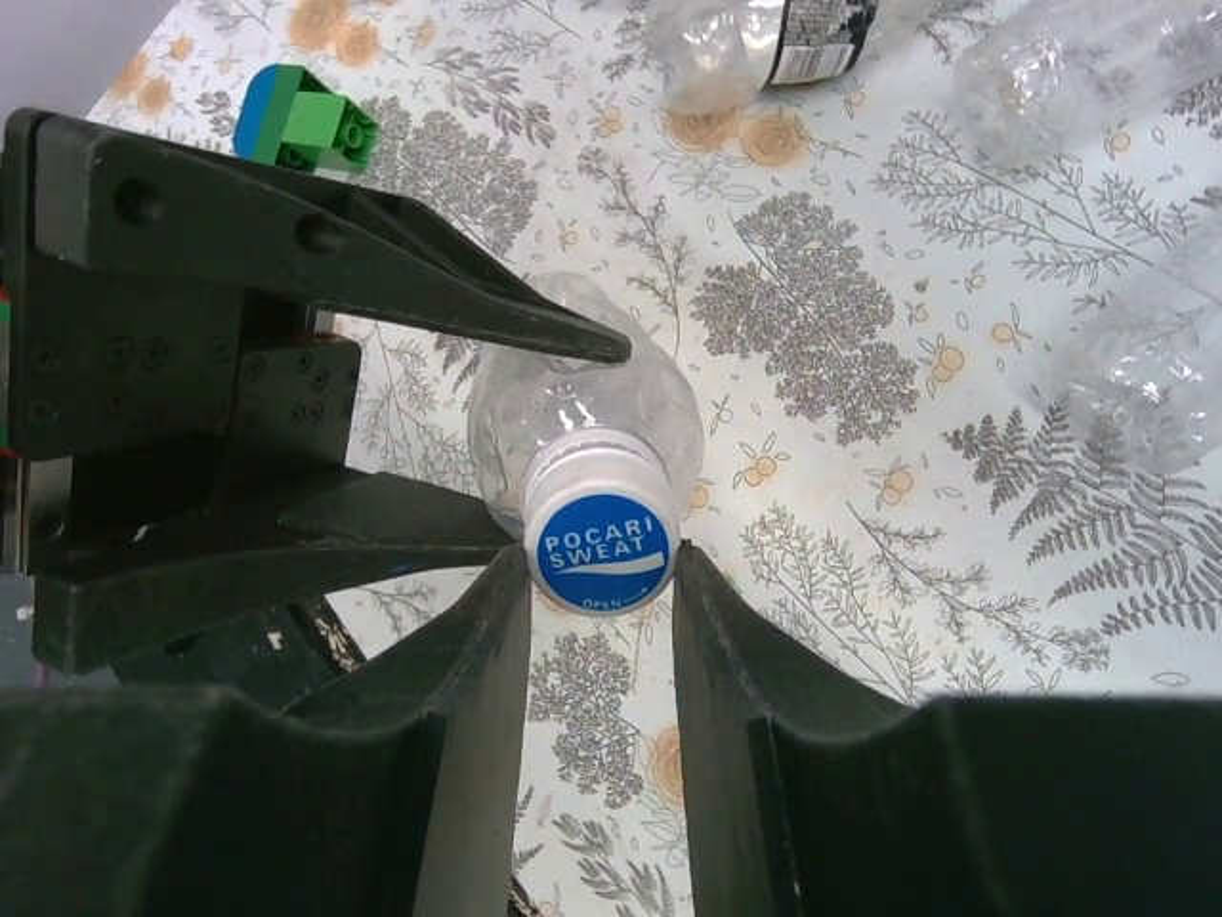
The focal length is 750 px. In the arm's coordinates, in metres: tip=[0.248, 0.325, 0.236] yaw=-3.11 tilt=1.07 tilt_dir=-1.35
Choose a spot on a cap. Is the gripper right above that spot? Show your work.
Cap: at (600, 514)
Going straight down, the gripper lands at: (604, 563)
Gap right in the picture ≈ 0.004 m
Gap up in the picture ≈ 0.008 m
Picture right, in the arm's axes = (cos(yaw), sin(yaw)) = (cos(-3.11), sin(-3.11)) = (-1.000, -0.032)
Picture up, in the arm's axes = (-sin(yaw), cos(yaw)) = (0.032, -1.000)
Move = gap right × picture right + gap up × picture up = 0.004 × (-1.000, -0.032) + 0.008 × (0.032, -1.000) = (-0.004, -0.008) m
Goal = tip + move = (0.248, 0.325) + (-0.004, -0.008) = (0.244, 0.317) m
Distance to move = √((-0.004)² + (-0.008)²) = 0.009 m
Lined up (within 0.02 m)? 0.009 < 0.02, so yes
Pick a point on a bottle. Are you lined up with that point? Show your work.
Bottle: at (587, 449)
Going straight down, the gripper lands at: (604, 563)
Gap right in the picture ≈ 0.000 m
Gap up in the picture ≈ 0.021 m
Picture right, in the arm's axes = (cos(yaw), sin(yaw)) = (cos(-3.11), sin(-3.11)) = (-1.000, -0.032)
Picture up, in the arm's axes = (-sin(yaw), cos(yaw)) = (0.032, -1.000)
Move = gap right × picture right + gap up × picture up = 0.000 × (-1.000, -0.032) + 0.021 × (0.032, -1.000) = (0.001, -0.021) m
Goal = tip + move = (0.248, 0.325) + (0.001, -0.021) = (0.249, 0.304) m
Distance to move = √(0.001² + (-0.021)²) = 0.021 m
Lined up (within 0.02 m)? 0.021 ≥ 0.02, so no
